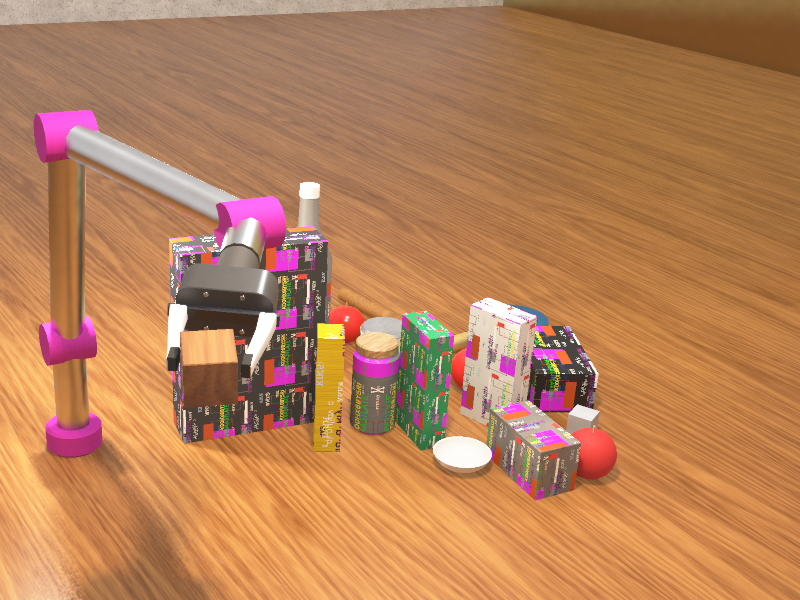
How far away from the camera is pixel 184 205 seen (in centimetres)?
114.2

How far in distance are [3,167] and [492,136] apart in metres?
1.36

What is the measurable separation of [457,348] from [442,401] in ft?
1.01

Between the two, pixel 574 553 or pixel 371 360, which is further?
pixel 371 360

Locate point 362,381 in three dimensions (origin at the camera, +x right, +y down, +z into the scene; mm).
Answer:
(-53, 114, 1489)

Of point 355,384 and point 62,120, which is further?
point 355,384

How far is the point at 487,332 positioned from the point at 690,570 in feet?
1.41

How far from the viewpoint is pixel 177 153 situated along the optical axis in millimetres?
2761

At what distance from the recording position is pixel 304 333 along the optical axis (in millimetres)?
1480

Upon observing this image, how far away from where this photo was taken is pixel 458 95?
11.820 feet

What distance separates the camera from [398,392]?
153.8 cm

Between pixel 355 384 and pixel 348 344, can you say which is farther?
pixel 348 344

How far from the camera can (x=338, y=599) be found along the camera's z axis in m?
1.19

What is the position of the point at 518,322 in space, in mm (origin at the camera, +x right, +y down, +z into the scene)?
(165, 31, 1476)

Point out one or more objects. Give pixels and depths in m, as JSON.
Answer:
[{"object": "box", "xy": [328, 387], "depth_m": 1.433}, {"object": "cube", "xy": [582, 418], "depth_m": 1.534}]

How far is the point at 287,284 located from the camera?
56.64 inches

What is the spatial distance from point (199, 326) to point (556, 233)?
147.4cm

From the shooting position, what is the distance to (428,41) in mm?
4533
